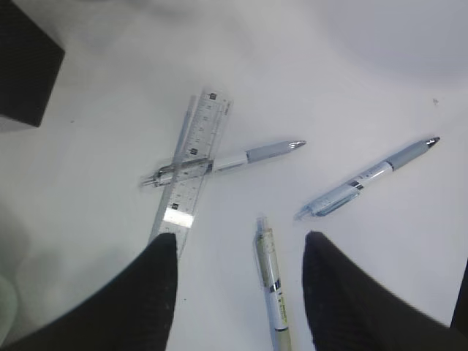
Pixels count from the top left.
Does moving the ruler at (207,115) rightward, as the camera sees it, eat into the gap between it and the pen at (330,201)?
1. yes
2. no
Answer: 1. yes
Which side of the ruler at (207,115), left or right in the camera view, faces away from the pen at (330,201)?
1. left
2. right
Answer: 1. left
